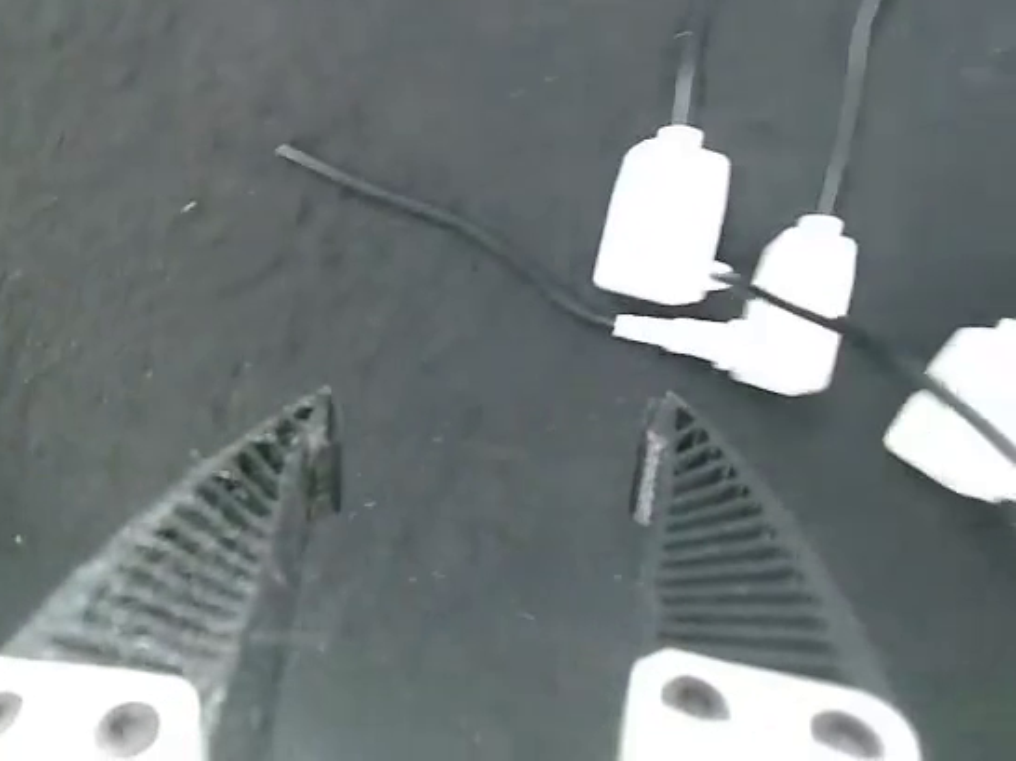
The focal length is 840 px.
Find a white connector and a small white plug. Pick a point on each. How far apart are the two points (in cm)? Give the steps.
White connector: at (769, 350), depth: about 26.7 cm
Small white plug: at (667, 211), depth: about 26.5 cm
Gap across the image: about 5.5 cm
Depth gap = 26.7 - 26.5 = 0.2 cm
Straight-line distance = sqrt(gap across the image^2 + depth gap^2) = sqrt(5.5^2 + 0.2^2) = 5.5 cm
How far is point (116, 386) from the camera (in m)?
0.28
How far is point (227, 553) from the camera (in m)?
0.10
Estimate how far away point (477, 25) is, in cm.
28.5
